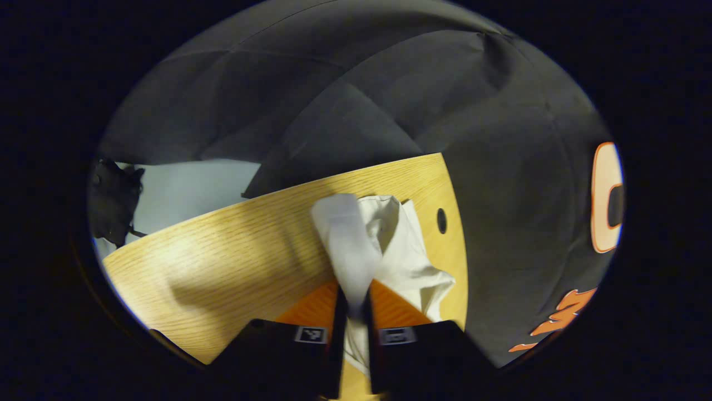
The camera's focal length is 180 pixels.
From the look of it, the surface at (221, 245) is 8.1 cm from the camera.
Straight-line distance, the surface at (483, 287) to the surface at (254, 116): 87.7 cm.
In the real scene, the surface at (217, 282) and the surface at (221, 245) are separated by 2.7 cm, point to point.
The nearer to the camera, of the surface at (217, 282) and the surface at (254, 116), is the surface at (217, 282).
The surface at (483, 287) appears at a camera distance of 40.8 cm.
